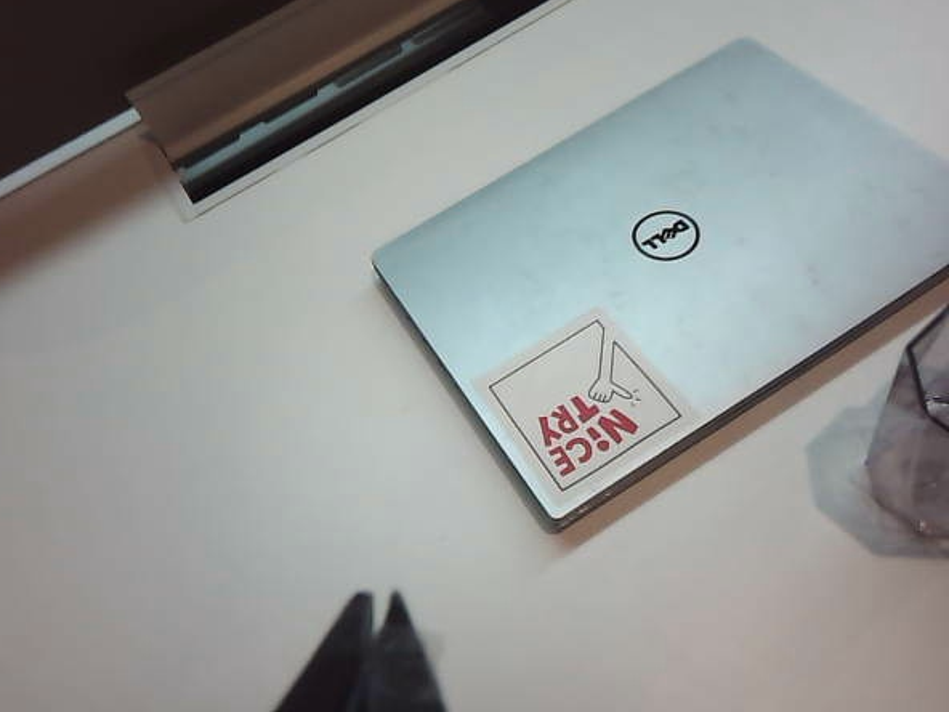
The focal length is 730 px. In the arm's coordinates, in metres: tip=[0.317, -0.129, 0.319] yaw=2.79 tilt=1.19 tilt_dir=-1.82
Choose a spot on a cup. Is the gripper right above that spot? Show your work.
Cup: pixel (909, 456)
Spot straight below the gripper: below the picture
Gap right in the picture ≈ 0.178 m
Gap up in the picture ≈ 0.155 m
Picture right, in the arm's axes = (cos(yaw), sin(yaw)) = (cos(2.79), sin(2.79)) = (-0.939, 0.344)
Picture up, in the arm's axes = (-sin(yaw), cos(yaw)) = (-0.344, -0.939)
Move = gap right · picture right + gap up · picture up = 0.178 · (-0.939, 0.344) + 0.155 · (-0.344, -0.939) = (-0.220, -0.084) m
New position = tip + move = (0.317, -0.129) + (-0.220, -0.084) = (0.097, -0.213) m
Length of the move = √((-0.220)² + (-0.084)²) = 0.235 m
Lined up (within 0.02 m)? 0.235 ≥ 0.02, so no
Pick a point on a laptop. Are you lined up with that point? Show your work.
Laptop: pixel (677, 263)
Spot straight below the gripper: below the picture
Gap right in the picture ≈ 0.085 m
Gap up in the picture ≈ 0.280 m
Picture right, in the arm's axes = (cos(yaw), sin(yaw)) = (cos(2.79), sin(2.79)) = (-0.939, 0.344)
Picture up, in the arm's axes = (-sin(yaw), cos(yaw)) = (-0.344, -0.939)
Move = gap right · picture right + gap up · picture up = 0.085 · (-0.939, 0.344) + 0.280 · (-0.344, -0.939) = (-0.176, -0.234) m
New position = tip + move = (0.317, -0.129) + (-0.176, -0.234) = (0.141, -0.363) m
Length of the move = √((-0.176)² + (-0.234)²) = 0.293 m
Lined up (within 0.02 m)? 0.293 ≥ 0.02, so no
